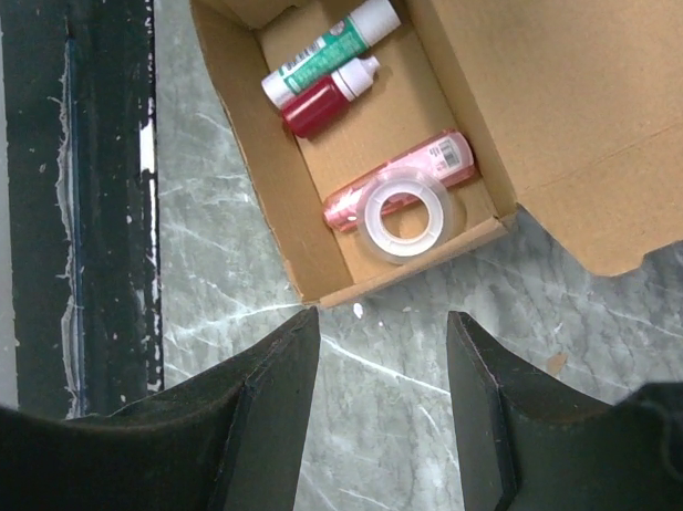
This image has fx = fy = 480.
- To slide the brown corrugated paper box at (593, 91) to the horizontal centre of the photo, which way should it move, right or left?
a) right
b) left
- b
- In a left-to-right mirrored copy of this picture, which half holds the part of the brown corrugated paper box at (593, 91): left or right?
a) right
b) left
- b
